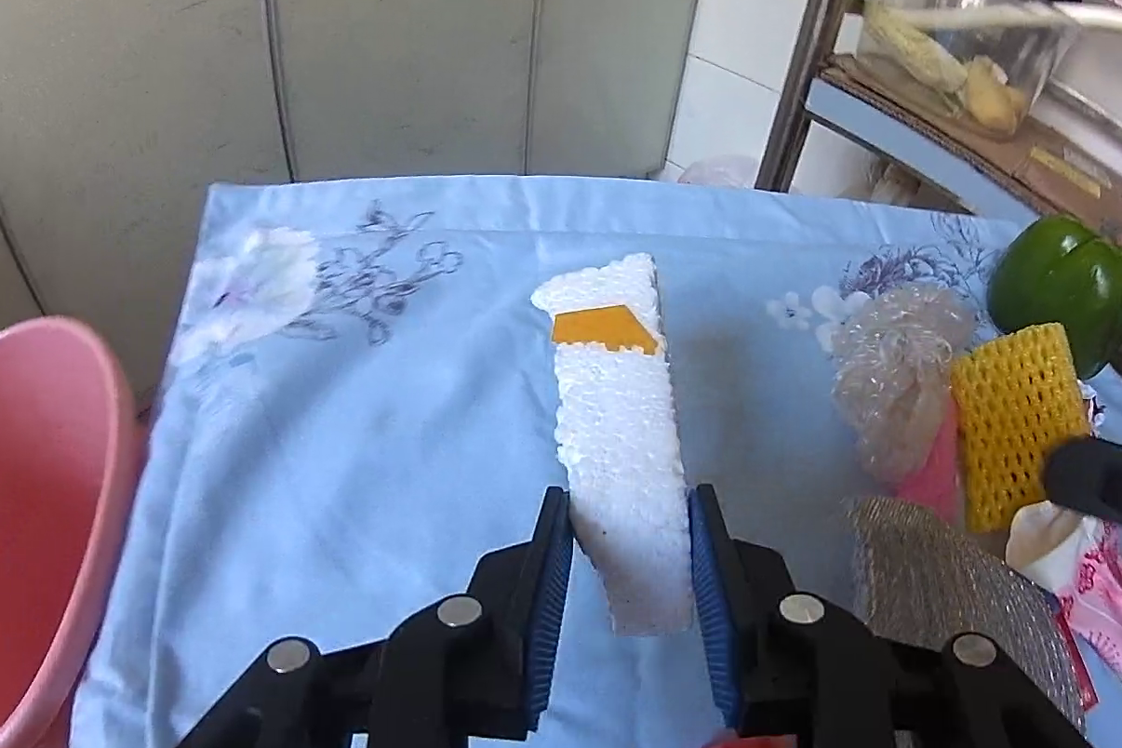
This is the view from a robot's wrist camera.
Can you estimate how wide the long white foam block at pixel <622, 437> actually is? About 2.7 cm
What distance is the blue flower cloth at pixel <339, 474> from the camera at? About 17.2 cm
